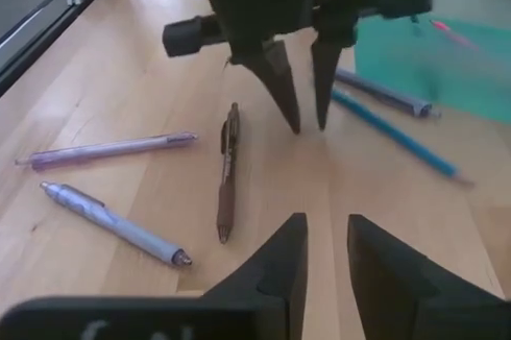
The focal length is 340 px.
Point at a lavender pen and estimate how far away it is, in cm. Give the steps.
Position in the image: (46, 160)
Opposite edges: (17, 164), (196, 134)
Size in pixels = sqrt((196 - 17)**2 + (164 - 134)**2) = 181 px
Actual size ~ 15.1 cm
Distance from the camera = focal length * actual size / size in pixels = 340 * 15.1 / 181 = 28.4 cm
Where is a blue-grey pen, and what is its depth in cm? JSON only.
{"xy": [67, 196], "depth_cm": 24.1}
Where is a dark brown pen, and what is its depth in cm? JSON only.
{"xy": [230, 125], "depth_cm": 28.9}
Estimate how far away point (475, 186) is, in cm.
24.2
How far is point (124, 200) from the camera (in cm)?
24.8
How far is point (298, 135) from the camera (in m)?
0.287
